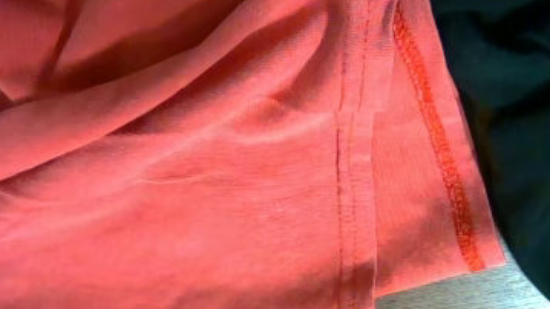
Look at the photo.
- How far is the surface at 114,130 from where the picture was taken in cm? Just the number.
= 18.2
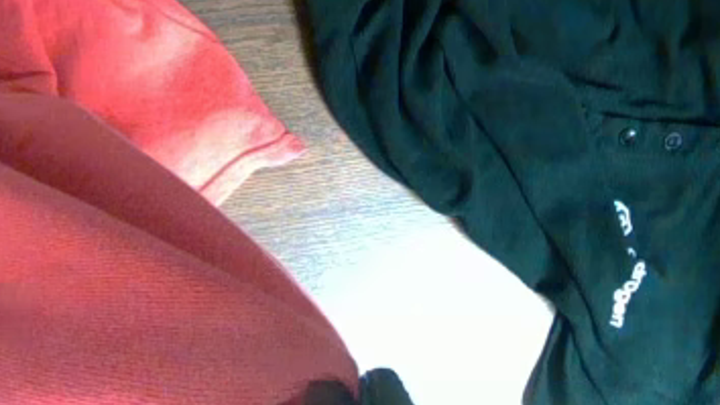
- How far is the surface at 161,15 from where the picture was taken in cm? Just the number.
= 30.9
